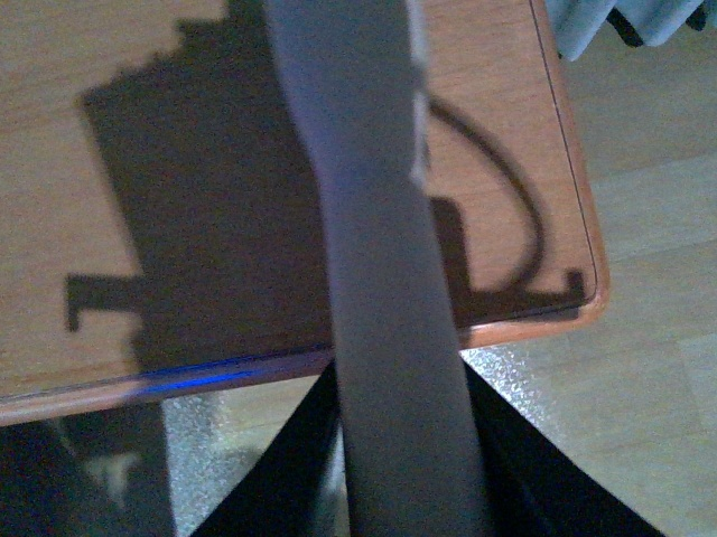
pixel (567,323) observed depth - 0.148m
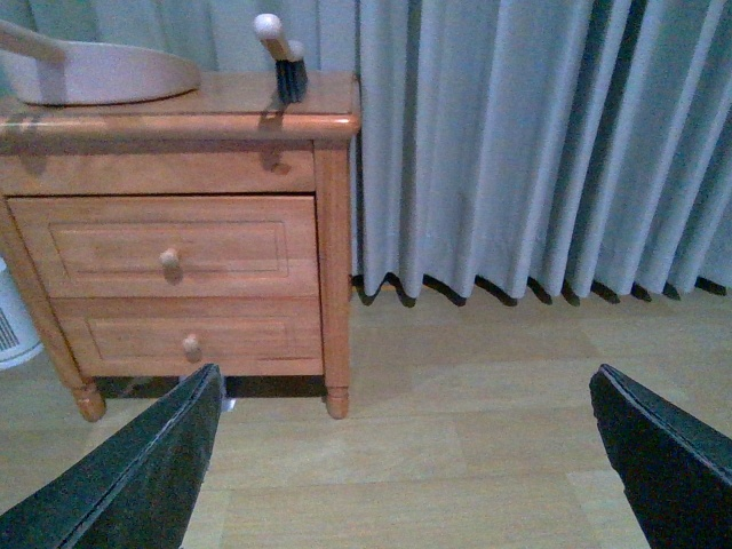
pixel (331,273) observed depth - 0.630m
